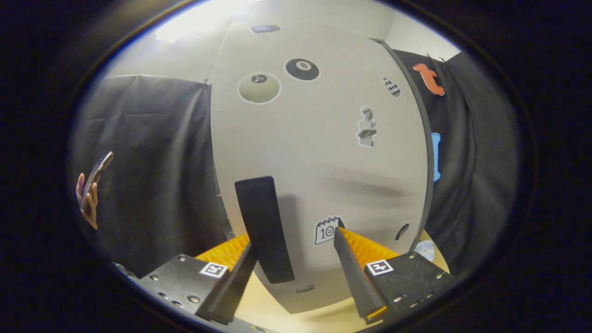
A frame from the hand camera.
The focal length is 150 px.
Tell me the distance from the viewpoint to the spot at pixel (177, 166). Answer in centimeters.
That's 68.4 cm.
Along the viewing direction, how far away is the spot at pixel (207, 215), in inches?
33.5 in, roughly.
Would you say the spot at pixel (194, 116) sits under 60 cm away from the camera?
No.
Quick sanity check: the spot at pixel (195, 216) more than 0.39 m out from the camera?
Yes.
